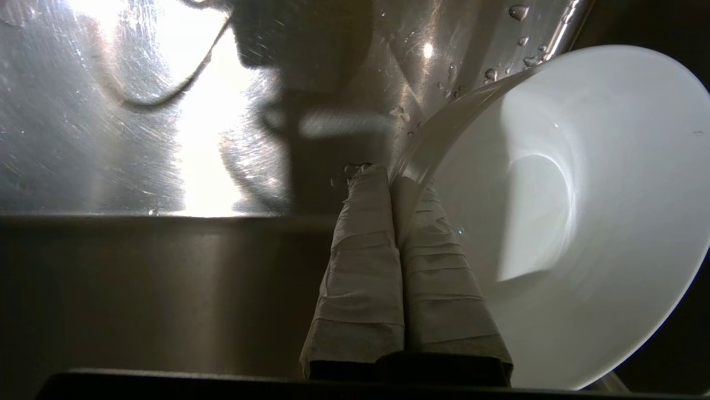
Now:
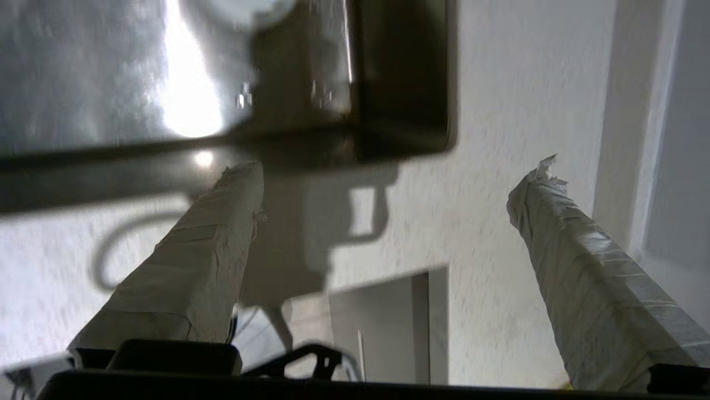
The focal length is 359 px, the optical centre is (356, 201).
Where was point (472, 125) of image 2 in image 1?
out of view
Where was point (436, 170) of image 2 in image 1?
out of view
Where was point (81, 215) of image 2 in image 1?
out of view
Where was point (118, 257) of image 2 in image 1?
out of view
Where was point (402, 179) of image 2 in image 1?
out of view
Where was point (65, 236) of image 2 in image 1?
out of view
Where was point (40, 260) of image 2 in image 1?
out of view
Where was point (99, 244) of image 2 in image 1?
out of view
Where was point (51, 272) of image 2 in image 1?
out of view
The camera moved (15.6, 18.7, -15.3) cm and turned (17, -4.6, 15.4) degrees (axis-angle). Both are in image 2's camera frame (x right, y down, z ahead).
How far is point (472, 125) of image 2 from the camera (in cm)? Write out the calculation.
Match in image 1: out of view, so can't triangulate
Depth by eye: about 29.9 cm
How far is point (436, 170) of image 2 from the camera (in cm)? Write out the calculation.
Match in image 1: out of view, so can't triangulate
Depth by eye: about 29.9 cm
